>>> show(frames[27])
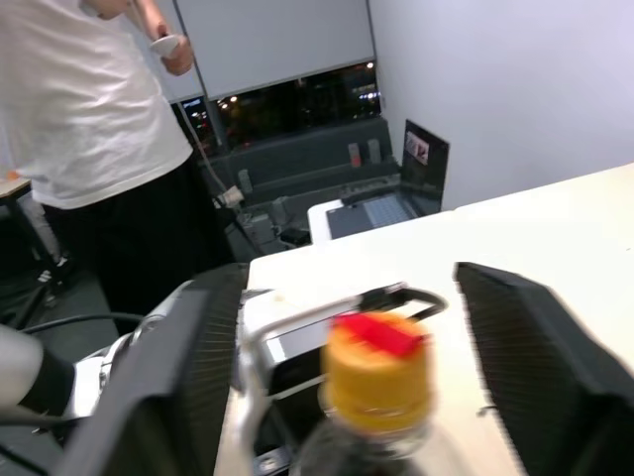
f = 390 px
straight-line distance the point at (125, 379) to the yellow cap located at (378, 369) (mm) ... 58
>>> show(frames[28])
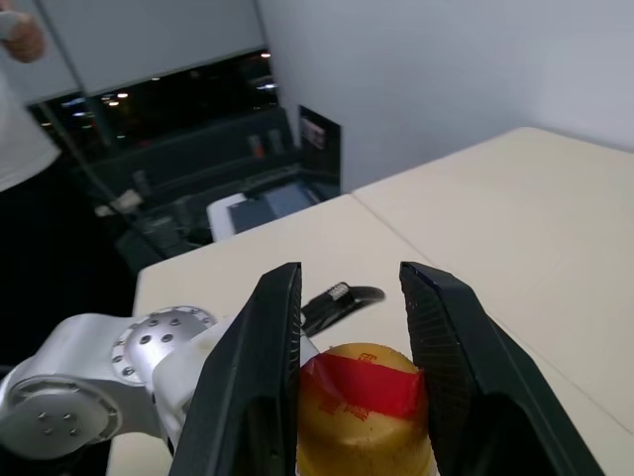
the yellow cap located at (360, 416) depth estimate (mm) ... 75
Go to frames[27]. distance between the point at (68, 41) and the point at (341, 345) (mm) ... 926
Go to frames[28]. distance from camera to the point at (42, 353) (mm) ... 210
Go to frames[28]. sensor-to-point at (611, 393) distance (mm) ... 298
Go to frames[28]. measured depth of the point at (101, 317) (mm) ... 234
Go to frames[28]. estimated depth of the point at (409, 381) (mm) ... 77
